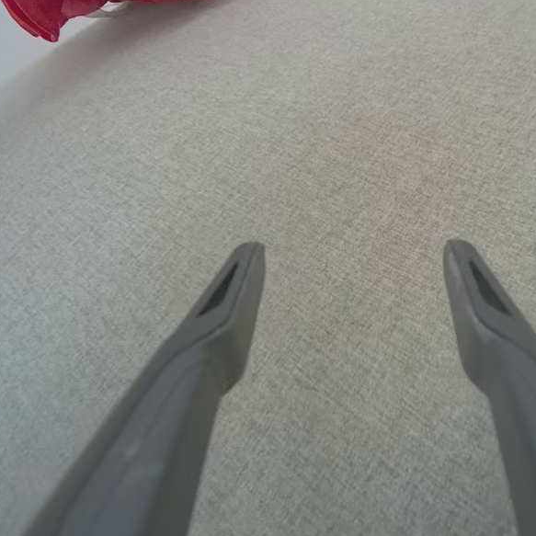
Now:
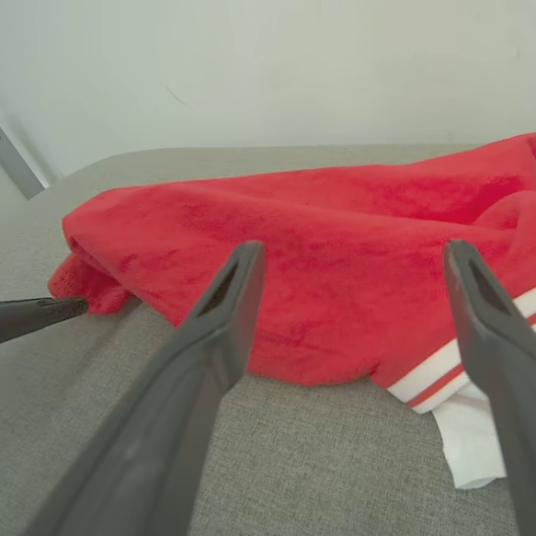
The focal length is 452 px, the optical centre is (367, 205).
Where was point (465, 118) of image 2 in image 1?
out of view
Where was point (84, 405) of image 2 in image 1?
[121, 320]
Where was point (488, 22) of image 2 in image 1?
out of view
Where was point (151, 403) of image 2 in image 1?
on the gripper
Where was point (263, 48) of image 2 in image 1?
out of view
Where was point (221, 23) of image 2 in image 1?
out of view
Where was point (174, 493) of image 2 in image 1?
on the gripper
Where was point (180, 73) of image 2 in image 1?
out of view
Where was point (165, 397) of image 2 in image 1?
on the gripper
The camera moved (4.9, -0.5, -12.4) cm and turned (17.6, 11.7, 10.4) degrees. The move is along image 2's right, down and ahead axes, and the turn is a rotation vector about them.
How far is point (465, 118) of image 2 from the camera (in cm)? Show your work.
Match in image 1: out of view, so can't triangulate
Estimated depth ≈ 57.1 cm
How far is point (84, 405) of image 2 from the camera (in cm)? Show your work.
Match in image 1: (121, 320)
Lens distortion: too large to triangulate
Estimated depth ≈ 24.9 cm
